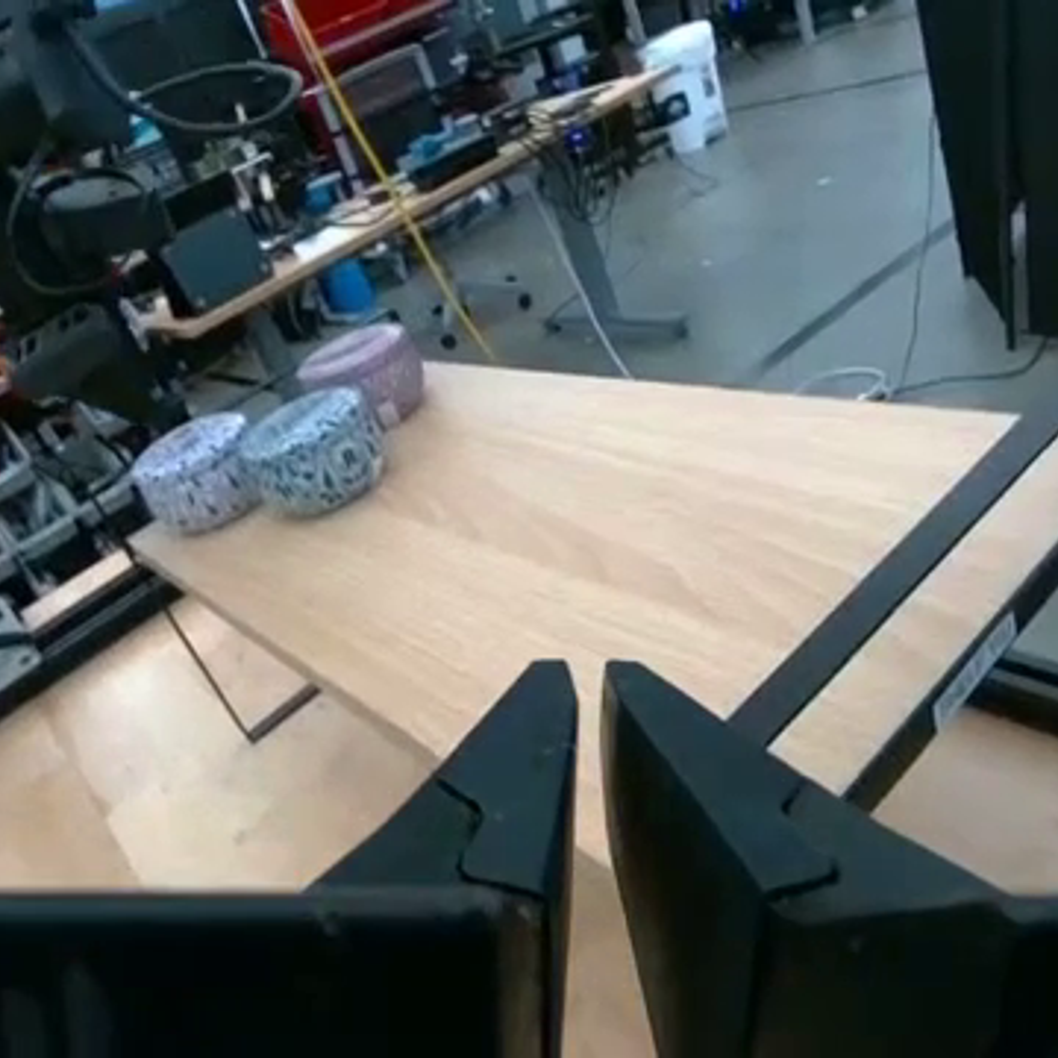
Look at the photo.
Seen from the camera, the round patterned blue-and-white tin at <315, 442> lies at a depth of 41 cm.
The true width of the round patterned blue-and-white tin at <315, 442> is 6 cm.
